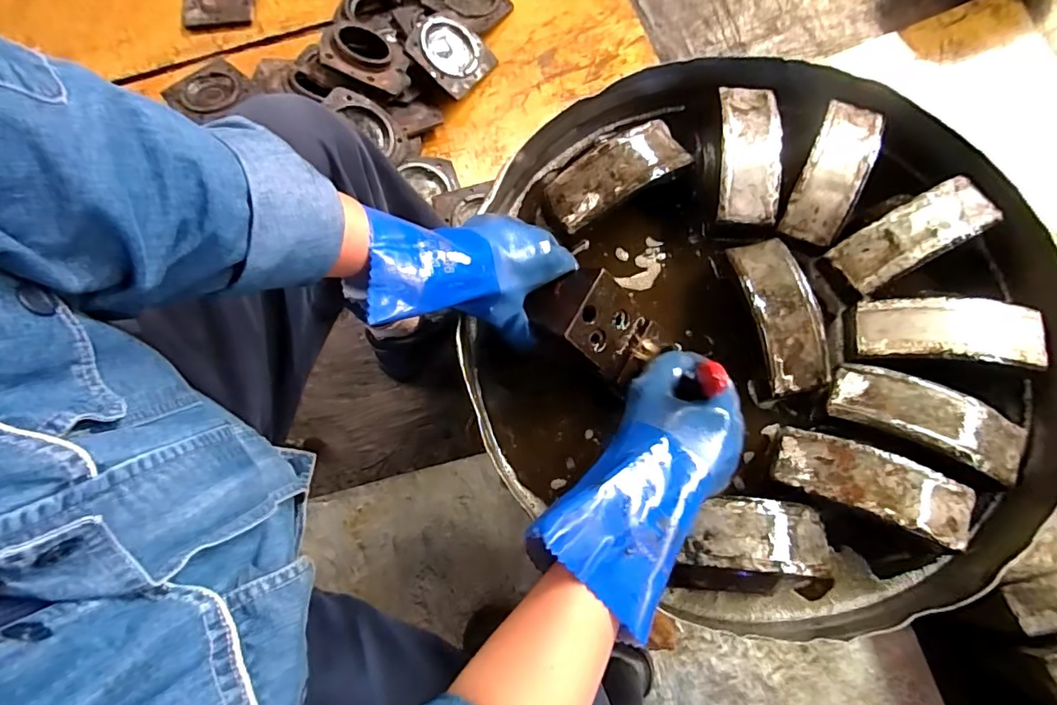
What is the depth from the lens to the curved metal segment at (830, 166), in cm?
54.7
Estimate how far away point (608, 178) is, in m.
0.54
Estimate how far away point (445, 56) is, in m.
1.07
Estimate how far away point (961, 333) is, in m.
0.48
